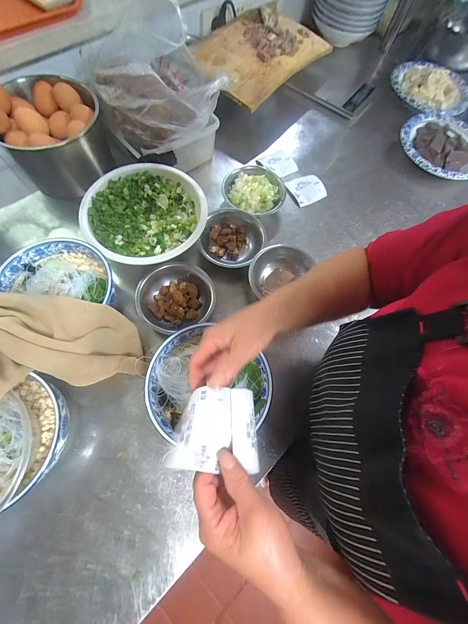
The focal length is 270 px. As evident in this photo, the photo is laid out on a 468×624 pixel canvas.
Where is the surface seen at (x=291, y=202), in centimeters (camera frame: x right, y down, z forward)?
(12.7, -24.1, 58.0)

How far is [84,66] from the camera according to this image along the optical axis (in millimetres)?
556

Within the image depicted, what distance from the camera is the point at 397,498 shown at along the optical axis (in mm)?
178

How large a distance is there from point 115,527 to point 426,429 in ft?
1.354

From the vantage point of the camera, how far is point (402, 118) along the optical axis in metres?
0.705

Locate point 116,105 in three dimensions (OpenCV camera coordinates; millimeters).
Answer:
(-217, -381, 484)

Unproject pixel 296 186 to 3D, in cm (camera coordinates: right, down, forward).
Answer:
(14.4, -28.8, 60.2)

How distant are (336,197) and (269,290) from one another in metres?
0.298

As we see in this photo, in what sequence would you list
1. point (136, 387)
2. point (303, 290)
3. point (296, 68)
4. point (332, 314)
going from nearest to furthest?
1. point (303, 290)
2. point (332, 314)
3. point (136, 387)
4. point (296, 68)

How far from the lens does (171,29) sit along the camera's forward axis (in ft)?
1.697

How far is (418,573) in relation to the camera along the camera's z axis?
0.168 m

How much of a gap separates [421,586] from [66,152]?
0.732m

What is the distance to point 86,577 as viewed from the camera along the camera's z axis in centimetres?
35.2

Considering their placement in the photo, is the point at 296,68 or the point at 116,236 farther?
the point at 296,68

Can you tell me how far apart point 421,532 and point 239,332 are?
0.639 ft

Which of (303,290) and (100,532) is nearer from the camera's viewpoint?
(303,290)

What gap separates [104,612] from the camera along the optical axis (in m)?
0.341

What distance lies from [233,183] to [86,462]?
0.563 m

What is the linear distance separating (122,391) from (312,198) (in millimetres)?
547

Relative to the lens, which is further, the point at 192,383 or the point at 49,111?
the point at 49,111

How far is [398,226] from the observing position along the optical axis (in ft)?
1.941

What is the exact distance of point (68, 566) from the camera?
35.3cm

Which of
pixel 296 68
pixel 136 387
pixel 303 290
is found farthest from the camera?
pixel 296 68
